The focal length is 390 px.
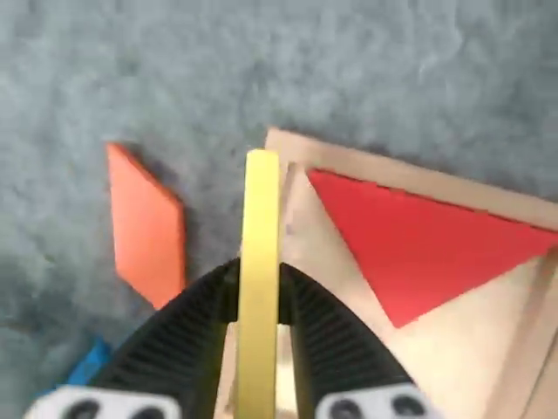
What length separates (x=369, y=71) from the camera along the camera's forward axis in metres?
0.143

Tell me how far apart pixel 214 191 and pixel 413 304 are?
0.283 ft

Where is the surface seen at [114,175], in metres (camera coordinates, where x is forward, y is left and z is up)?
(0.146, 0.064, 0.013)

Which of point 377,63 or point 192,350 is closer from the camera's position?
point 192,350

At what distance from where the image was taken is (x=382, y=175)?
14.0 cm

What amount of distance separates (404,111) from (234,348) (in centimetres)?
11.1

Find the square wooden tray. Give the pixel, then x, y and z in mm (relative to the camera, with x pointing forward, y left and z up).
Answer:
(301, 151), at (140, -5, 21)

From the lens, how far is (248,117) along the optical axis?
0.148m

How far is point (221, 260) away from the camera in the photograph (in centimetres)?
15.8

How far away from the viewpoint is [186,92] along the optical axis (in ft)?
0.487

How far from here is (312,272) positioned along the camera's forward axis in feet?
0.492

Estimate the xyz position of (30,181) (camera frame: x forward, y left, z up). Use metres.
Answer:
(0.160, 0.104, 0.012)

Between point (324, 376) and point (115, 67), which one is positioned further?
point (115, 67)

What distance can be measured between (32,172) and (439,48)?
16.3 cm

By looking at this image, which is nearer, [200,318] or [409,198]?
[200,318]

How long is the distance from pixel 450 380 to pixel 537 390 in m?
0.032

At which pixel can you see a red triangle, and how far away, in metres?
(410, 245), 0.142 metres

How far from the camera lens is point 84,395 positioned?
0.236ft

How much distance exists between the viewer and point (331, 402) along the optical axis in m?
0.075
